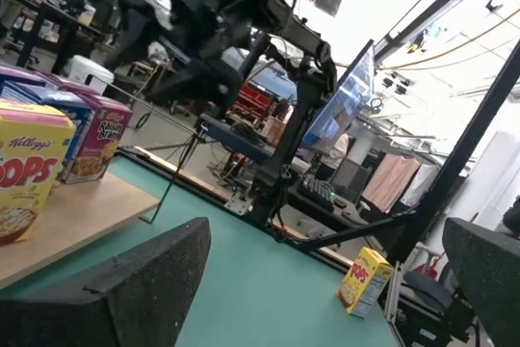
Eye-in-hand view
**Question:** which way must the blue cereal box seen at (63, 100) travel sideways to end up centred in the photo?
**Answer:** right

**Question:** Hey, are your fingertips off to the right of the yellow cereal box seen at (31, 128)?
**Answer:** yes

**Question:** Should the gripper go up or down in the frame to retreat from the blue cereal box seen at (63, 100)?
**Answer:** down

